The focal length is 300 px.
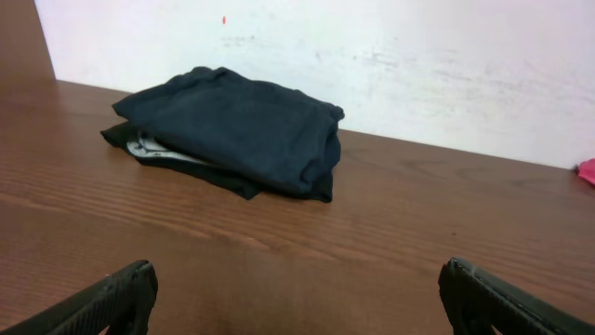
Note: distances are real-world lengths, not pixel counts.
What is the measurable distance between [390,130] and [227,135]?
0.377 m

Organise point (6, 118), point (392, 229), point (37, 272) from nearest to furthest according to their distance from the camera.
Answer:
1. point (37, 272)
2. point (392, 229)
3. point (6, 118)

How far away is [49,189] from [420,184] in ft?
1.636

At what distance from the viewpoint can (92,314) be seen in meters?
0.067

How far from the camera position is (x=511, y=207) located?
46.2 centimetres

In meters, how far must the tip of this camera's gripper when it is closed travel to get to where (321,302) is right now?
0.201

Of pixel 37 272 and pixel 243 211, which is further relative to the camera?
pixel 243 211

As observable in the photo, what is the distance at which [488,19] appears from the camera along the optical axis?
497 millimetres

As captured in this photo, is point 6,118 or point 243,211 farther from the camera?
point 6,118

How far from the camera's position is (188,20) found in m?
0.537

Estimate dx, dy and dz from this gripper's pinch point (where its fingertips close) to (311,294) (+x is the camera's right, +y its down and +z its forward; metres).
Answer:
(0.012, 0.084, 0.185)

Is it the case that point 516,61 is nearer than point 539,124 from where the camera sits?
Yes

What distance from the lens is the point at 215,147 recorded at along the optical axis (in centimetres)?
34.4

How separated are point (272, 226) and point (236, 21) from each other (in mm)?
382

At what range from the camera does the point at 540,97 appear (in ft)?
1.817

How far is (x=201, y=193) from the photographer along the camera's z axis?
1.246 ft

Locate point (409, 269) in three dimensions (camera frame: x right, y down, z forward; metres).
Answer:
(0.118, 0.109, 0.324)

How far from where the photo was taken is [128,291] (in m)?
0.080

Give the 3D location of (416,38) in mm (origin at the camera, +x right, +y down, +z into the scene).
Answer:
(201, -225, 522)

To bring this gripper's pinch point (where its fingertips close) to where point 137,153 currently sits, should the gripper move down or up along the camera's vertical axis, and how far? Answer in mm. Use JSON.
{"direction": "up", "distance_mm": 53}

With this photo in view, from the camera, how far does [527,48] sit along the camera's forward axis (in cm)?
51.5

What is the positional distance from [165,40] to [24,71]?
27.0 centimetres

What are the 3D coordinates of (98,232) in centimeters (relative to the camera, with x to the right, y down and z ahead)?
(-20.5, 6.5, 30.4)

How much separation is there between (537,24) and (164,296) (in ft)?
2.174

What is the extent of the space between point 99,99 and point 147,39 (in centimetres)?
14.5

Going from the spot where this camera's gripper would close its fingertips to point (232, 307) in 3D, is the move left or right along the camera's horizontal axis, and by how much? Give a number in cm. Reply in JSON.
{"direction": "left", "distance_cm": 5.7}

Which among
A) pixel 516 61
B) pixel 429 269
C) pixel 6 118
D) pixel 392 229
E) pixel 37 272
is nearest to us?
pixel 37 272
